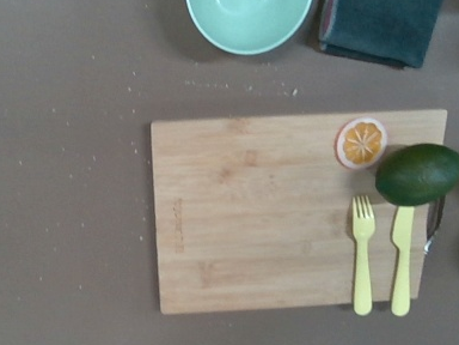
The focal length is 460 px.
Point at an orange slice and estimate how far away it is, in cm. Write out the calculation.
Location: (360, 141)
Opposite edges: (361, 117), (361, 168)
Apparent span = 168 - 117 = 51 px
True span ≈ 5.5 cm
Depth = focal length * true span / apparent span = 460 * 5.5 / 51 = 49.6 cm
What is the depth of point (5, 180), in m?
0.527
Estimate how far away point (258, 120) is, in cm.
50.1
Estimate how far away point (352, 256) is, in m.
0.557
